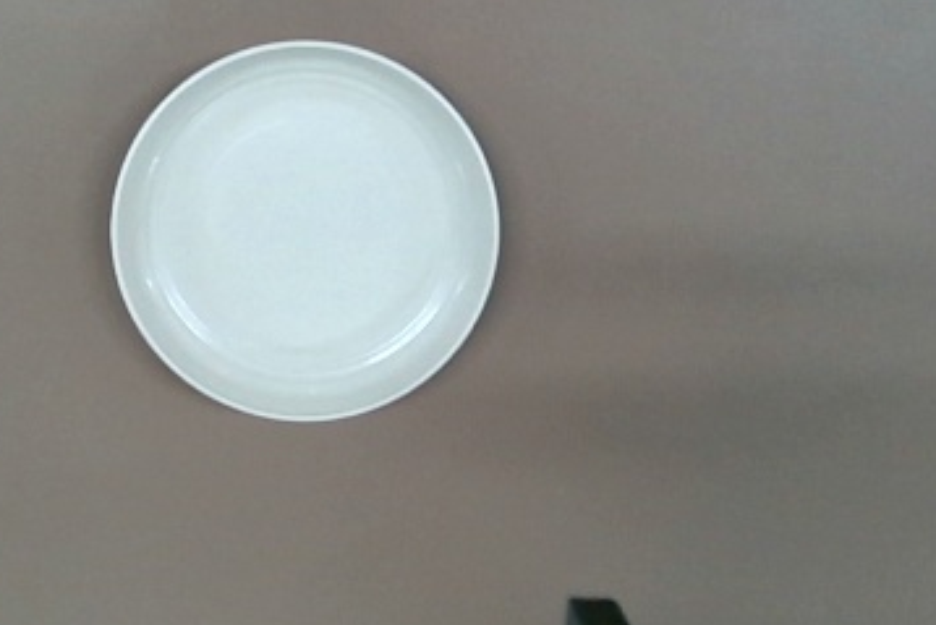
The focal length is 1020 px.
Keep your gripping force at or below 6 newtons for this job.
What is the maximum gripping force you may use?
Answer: 6 newtons
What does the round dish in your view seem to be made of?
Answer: Glazed ceramic, or something similar
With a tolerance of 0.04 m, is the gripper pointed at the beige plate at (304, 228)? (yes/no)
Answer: Yes
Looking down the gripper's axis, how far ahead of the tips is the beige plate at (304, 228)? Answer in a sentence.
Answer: Along the gripper's pointing direction, the beige plate at (304, 228) lies ahead of the fingertips by 0.380 m.
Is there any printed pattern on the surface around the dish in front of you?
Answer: No, it is plain, with only soft, darker shadowy bands on it.
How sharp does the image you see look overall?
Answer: Slightly soft and grainy
